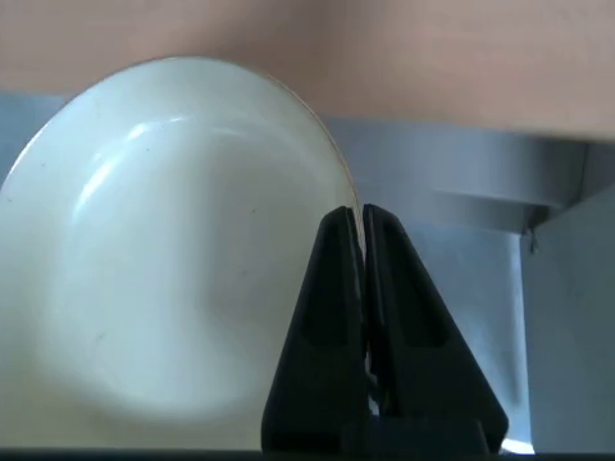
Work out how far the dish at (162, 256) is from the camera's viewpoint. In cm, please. In this image, the depth of the dish at (162, 256) is roughly 17.1cm.
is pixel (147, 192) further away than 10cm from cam Yes.
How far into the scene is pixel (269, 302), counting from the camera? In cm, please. Pixel (269, 302) sits 15.8cm from the camera.
